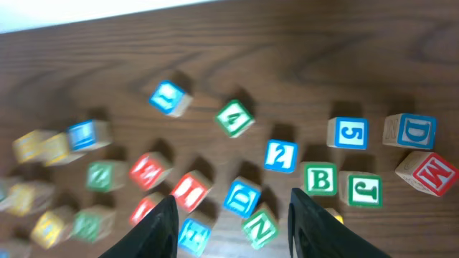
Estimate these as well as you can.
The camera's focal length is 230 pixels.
remaining stroke from the jaw tips to the block at <424, 169> (mm):
107
sideways alignment to the block at <424, 169> (mm):
182 right
